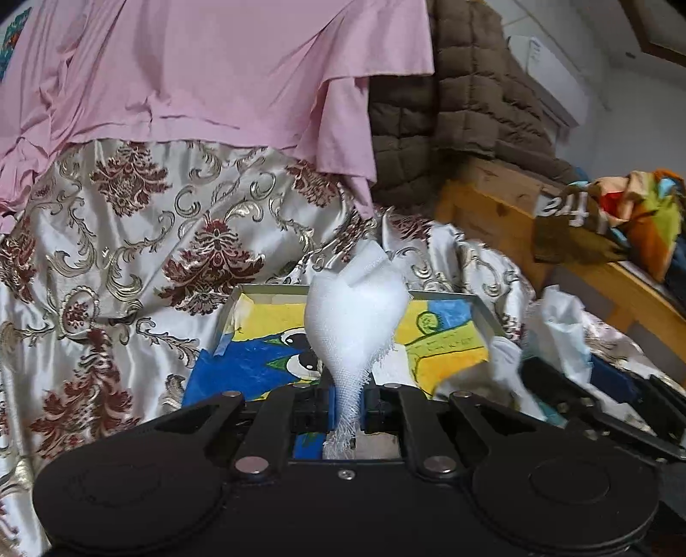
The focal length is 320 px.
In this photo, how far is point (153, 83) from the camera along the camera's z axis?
0.574m

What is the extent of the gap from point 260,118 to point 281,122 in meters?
0.059

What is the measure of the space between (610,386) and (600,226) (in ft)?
1.277

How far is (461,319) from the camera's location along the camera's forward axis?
44.3cm

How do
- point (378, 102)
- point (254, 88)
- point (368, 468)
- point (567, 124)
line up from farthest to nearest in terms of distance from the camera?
1. point (567, 124)
2. point (254, 88)
3. point (378, 102)
4. point (368, 468)

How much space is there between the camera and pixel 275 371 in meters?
0.342

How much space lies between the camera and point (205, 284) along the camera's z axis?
41.9 centimetres

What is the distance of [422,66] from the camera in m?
0.571

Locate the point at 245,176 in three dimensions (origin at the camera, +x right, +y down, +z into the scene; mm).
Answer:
(-177, -207, 511)

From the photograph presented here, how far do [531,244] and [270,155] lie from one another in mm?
520

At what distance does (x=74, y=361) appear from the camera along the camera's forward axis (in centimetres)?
25.3

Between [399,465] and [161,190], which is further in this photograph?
[161,190]

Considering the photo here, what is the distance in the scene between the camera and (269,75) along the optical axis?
739 millimetres

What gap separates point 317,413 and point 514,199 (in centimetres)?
62.4

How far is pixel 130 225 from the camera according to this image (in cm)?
40.0

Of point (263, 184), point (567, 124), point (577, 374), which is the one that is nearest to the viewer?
point (577, 374)

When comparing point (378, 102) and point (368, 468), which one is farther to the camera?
point (378, 102)

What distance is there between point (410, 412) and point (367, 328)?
0.070m

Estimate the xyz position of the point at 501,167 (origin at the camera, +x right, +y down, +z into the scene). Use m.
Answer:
(0.331, -0.275, 0.592)

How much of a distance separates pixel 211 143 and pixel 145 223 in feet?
0.762

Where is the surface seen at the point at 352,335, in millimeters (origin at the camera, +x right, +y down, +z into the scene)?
(3, 18, 149)

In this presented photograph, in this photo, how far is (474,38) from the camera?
0.505 metres

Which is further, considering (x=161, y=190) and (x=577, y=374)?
(x=161, y=190)
